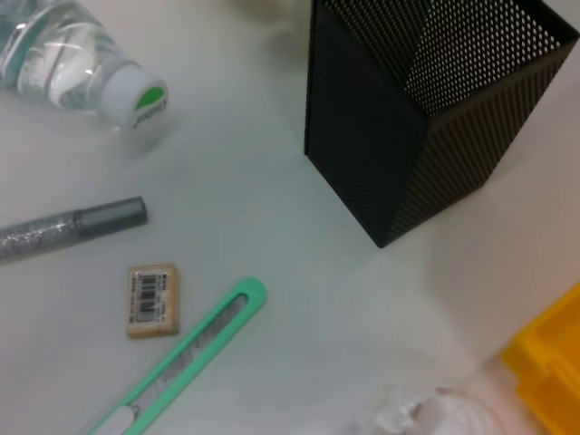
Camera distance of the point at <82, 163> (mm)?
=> 297
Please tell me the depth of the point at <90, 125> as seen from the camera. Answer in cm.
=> 30.8
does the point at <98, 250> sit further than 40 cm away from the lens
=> No
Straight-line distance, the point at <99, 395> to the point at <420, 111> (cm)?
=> 18.0
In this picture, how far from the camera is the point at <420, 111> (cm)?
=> 18.3
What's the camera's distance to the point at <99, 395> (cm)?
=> 24.2
